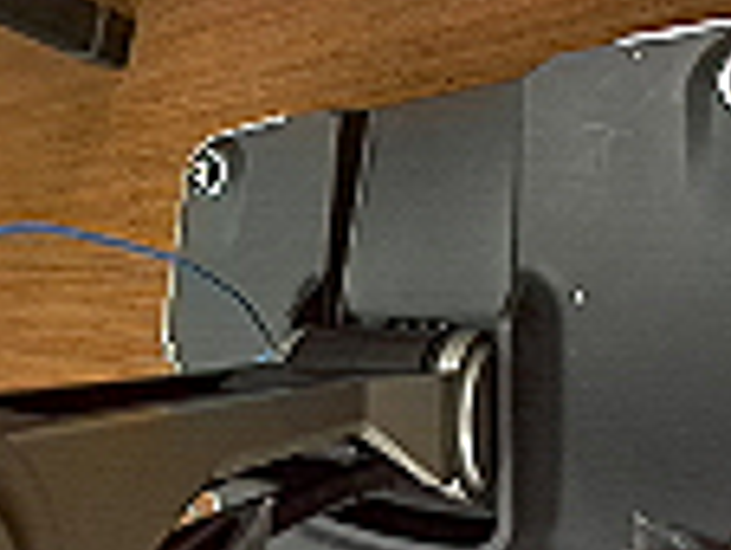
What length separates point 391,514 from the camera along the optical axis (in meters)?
0.491

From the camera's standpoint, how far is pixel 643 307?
0.421 metres

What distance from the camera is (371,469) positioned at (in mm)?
364

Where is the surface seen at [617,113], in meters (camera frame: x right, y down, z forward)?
(0.196, -0.126, 0.455)

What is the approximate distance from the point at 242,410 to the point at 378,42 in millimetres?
609

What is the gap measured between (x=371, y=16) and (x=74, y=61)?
28.61 inches

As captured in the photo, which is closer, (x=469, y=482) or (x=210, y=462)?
(x=210, y=462)

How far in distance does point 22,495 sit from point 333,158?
48.6 cm

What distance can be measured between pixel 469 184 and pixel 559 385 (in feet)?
0.695

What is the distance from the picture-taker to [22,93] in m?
1.210

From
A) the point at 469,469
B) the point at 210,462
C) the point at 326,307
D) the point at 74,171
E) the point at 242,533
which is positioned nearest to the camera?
the point at 242,533

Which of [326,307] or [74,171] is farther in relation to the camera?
[74,171]

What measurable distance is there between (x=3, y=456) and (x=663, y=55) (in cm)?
48.2

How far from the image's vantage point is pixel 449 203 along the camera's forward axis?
0.561 metres

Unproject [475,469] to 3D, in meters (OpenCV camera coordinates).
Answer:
(0.075, 0.132, 0.397)

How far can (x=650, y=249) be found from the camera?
1.400ft

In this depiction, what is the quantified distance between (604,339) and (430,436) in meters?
0.156

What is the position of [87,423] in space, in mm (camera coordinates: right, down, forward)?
(-94, 50, 197)

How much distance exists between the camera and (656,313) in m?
0.417

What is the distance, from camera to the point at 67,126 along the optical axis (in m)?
1.127

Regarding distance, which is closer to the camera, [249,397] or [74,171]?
[249,397]

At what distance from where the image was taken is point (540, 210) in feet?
1.546

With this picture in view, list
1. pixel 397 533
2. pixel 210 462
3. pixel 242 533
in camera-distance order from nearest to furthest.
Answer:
pixel 242 533 → pixel 210 462 → pixel 397 533
